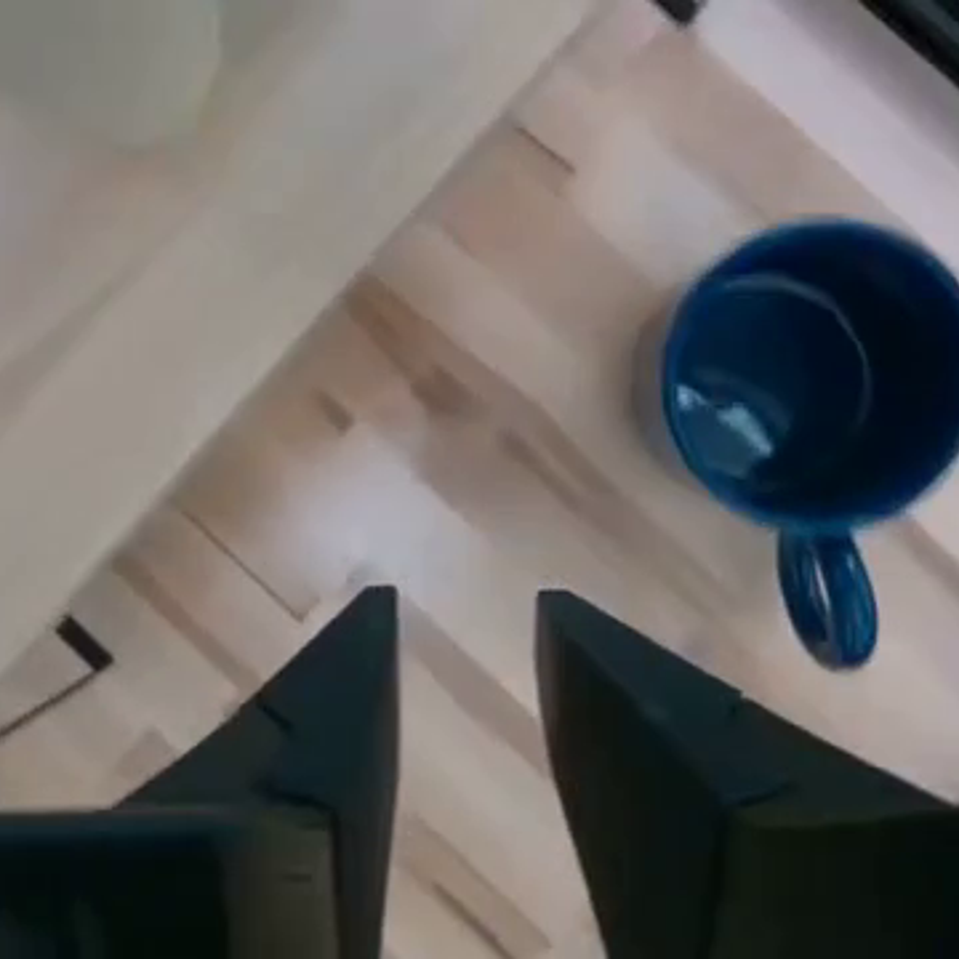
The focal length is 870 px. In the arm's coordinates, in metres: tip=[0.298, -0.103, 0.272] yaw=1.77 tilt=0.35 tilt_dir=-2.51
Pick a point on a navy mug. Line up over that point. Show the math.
Navy mug: at (811, 376)
Where the gripper would land: (529, 495)
Error right in the image: about 0.119 m
Error up in the image: about 0.052 m
Image right, in the arm's axes = (cos(yaw), sin(yaw)) = (cos(1.77), sin(1.77)) = (-0.198, 0.980)
Image up, in the arm's axes = (-sin(yaw), cos(yaw)) = (-0.980, -0.198)
Move = error right * image right + error up * image up = 0.119 * (-0.198, 0.980) + 0.052 * (-0.980, -0.198) = (-0.075, 0.106) m
Goal = tip + move = (0.298, -0.103) + (-0.075, 0.106) = (0.223, 0.003) m
Length of the move = sqrt((-0.075)^2 + 0.106^2) = 0.130 m
Lined up before the move (within 0.02 m)? 0.130 >= 0.02, so no
